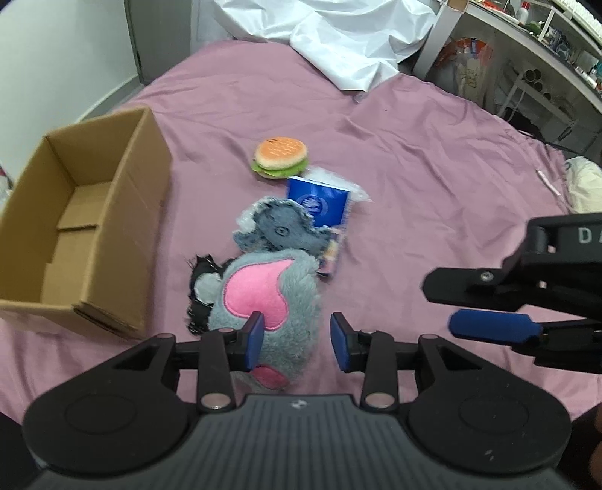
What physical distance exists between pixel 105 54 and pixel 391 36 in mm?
1341

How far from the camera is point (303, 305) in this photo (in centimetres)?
14.1

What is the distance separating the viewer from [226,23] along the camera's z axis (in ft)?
1.58

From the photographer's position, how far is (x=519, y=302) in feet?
0.28

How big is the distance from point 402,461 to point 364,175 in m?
0.29

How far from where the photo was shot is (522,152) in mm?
393

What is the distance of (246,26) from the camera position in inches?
18.46

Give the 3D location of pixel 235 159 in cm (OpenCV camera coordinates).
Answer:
(-7.2, -10.5, 30.3)

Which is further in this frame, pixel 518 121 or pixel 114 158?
pixel 518 121

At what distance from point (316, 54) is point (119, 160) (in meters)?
0.40

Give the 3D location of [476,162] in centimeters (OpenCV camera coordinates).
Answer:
(26.4, -13.2, 33.9)

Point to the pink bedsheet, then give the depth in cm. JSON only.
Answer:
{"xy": [414, 169], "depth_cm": 31.4}

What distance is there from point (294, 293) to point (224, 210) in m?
0.16

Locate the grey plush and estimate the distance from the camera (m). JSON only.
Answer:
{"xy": [270, 298], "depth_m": 0.142}

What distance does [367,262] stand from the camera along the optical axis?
0.807ft

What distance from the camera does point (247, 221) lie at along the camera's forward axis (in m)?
0.21

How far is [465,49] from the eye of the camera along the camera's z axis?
583mm

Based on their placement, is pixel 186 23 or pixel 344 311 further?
pixel 186 23

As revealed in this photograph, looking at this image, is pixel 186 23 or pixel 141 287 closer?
pixel 141 287

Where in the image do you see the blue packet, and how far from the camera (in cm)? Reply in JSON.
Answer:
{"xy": [319, 204], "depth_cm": 21.1}
